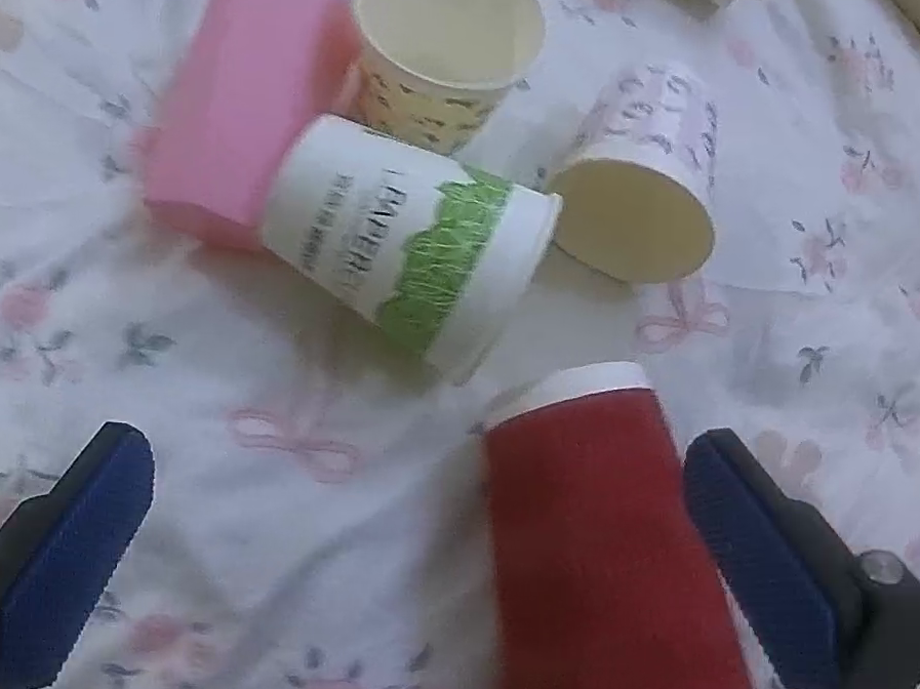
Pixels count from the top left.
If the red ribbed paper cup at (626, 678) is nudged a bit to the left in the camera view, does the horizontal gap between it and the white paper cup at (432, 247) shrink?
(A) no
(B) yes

B

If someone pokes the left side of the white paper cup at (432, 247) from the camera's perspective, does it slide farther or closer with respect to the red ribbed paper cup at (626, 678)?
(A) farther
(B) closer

B

